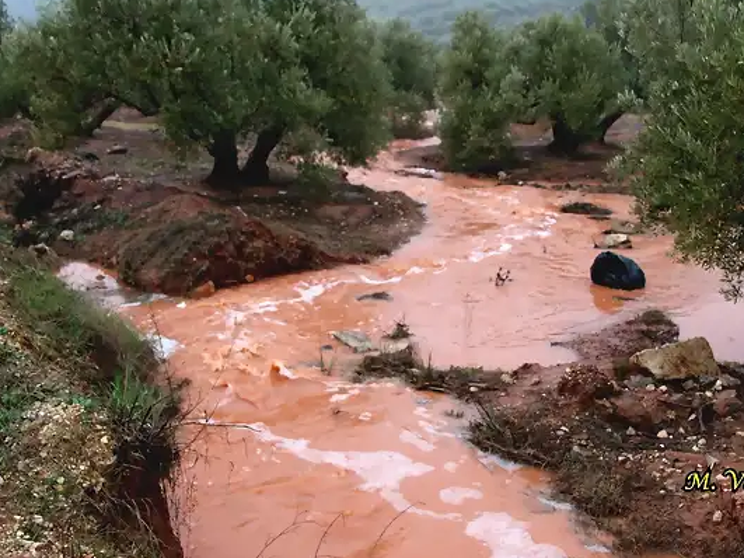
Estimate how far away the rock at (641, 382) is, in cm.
978.9
